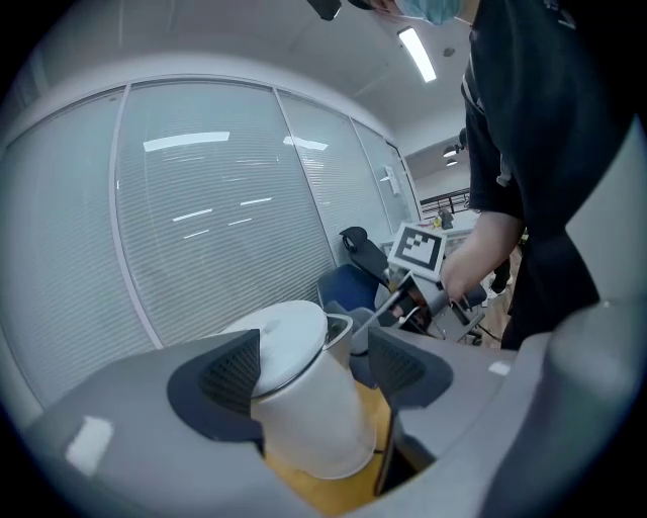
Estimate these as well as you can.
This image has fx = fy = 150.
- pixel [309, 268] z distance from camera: 94.0 centimeters
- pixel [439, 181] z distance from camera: 292.5 centimeters
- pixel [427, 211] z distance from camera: 309.4 centimeters
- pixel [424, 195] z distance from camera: 320.8 centimeters
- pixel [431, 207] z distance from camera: 303.3 centimeters
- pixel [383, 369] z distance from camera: 7.2 centimeters
